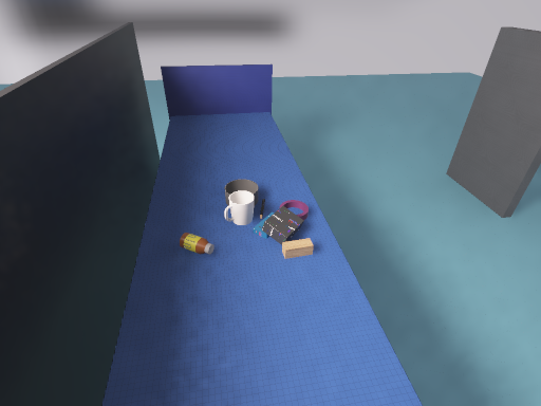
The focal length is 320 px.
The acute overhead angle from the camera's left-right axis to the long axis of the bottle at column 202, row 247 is 25°.
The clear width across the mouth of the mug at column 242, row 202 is 7.7 cm.
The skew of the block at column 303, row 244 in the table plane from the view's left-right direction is 14°.
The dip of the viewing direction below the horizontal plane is 35°.
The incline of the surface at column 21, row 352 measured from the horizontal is 90°.
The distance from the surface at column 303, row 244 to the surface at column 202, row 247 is 29.3 cm.
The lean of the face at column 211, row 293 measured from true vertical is 90°.
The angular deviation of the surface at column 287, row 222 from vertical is 73°.
